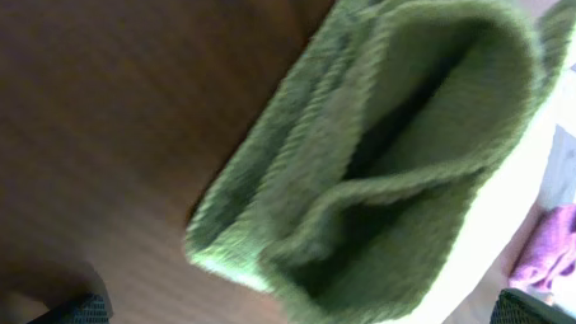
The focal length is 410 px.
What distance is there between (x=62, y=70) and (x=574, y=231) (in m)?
0.595

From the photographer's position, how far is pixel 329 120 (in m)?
0.091

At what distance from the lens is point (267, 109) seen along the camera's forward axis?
110 millimetres

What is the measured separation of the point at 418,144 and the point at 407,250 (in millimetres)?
25

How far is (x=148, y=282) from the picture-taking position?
0.106 m

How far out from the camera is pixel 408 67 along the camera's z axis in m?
0.089

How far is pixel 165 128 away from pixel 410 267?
60mm

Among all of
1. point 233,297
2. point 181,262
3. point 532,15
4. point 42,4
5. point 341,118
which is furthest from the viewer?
point 532,15

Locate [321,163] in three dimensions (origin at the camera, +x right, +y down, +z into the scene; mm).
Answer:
(7, 0, 90)

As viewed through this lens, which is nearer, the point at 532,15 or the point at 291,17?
the point at 291,17

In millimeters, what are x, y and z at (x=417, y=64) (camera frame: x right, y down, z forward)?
(28, -21, 90)

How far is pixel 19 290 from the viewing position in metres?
0.083

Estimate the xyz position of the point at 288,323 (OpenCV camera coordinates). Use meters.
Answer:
(0.000, 0.064, 0.163)

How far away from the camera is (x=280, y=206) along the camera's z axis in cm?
9.4

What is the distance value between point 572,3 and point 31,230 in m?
0.123

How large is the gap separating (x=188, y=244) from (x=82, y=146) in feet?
0.132

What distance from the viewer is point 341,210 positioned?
8.7 cm

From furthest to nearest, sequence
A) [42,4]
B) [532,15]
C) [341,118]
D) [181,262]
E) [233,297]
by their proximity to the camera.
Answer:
[532,15], [233,297], [181,262], [341,118], [42,4]

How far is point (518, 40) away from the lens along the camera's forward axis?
0.077 meters

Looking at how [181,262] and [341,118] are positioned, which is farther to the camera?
[181,262]

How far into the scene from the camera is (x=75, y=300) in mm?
90

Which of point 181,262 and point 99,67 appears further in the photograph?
point 181,262

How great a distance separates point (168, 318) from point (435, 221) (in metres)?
0.079
